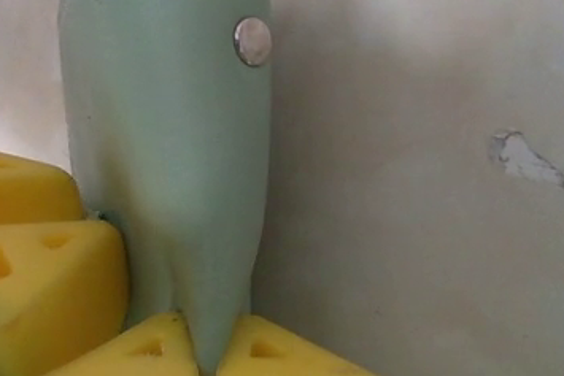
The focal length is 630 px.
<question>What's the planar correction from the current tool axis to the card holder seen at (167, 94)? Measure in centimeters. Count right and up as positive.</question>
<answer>[-0.6, 4.0]</answer>
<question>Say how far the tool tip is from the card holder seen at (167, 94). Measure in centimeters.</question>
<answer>4.1</answer>
